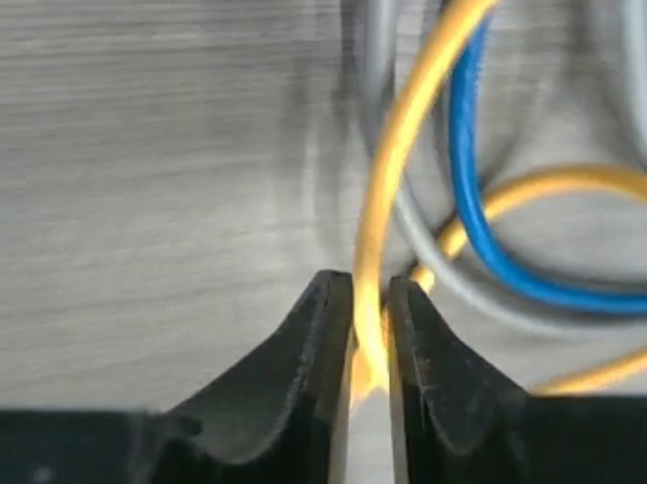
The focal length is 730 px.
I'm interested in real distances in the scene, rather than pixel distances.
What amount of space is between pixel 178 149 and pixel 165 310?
51mm

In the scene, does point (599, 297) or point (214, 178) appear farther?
point (599, 297)

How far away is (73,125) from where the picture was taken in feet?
0.484

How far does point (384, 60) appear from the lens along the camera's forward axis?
14.0cm

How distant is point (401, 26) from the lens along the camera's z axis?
0.477 feet

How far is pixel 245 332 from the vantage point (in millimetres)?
204

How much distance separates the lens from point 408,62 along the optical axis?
152 mm

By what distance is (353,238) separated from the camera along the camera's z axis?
0.611 feet

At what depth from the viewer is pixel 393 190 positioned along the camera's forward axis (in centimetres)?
14.2

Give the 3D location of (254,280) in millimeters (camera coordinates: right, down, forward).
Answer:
(-17, 10, 190)

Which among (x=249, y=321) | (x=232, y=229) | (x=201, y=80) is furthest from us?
(x=249, y=321)

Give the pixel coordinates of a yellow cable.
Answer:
[419,102]

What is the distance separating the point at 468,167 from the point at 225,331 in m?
0.081

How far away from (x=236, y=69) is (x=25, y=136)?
0.044 m

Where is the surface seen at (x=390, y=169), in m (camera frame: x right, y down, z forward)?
(0.013, -0.014, 0.139)

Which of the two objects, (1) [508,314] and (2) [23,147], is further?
(1) [508,314]

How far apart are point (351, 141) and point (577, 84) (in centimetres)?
5.5

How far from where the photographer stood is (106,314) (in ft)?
0.615
